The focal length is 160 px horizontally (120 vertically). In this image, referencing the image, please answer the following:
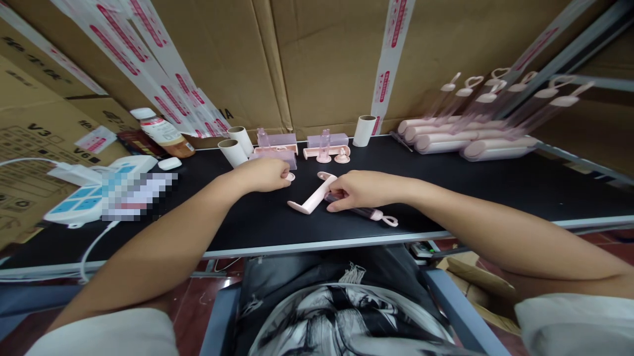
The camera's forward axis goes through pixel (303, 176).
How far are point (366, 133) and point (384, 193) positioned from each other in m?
0.276

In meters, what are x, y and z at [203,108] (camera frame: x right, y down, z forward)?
(-0.250, -0.225, 0.391)

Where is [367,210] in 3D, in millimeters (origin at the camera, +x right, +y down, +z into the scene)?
(113, 78, 279)

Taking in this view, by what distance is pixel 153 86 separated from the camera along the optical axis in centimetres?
34.2

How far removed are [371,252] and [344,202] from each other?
0.307 meters

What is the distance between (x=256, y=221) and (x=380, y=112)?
49.1 cm

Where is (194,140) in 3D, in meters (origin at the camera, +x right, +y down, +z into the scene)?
(-0.337, -0.149, 0.485)

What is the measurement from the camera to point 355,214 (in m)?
0.277

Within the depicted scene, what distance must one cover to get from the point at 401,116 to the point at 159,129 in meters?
0.641

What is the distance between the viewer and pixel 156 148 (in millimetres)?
444

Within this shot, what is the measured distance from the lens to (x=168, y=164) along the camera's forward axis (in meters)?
0.419

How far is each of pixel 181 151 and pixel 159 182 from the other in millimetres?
131

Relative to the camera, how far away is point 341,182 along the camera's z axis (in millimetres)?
259

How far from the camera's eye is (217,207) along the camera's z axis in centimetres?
21.9

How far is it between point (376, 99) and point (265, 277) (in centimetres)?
66.8

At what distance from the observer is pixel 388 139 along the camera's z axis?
1.553 ft

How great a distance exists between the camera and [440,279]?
1.202 ft

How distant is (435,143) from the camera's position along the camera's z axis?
37.9cm
